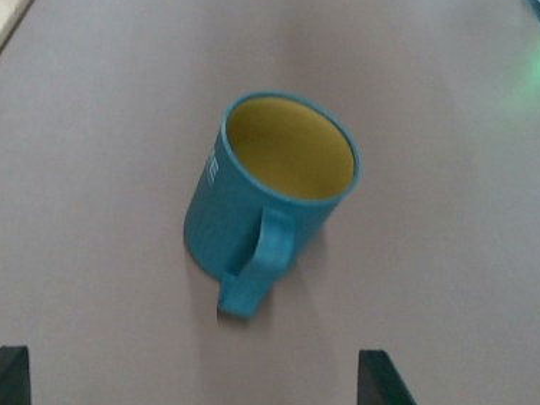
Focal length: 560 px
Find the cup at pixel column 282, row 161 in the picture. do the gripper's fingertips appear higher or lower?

Lower.

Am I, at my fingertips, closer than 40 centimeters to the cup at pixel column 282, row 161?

Yes.

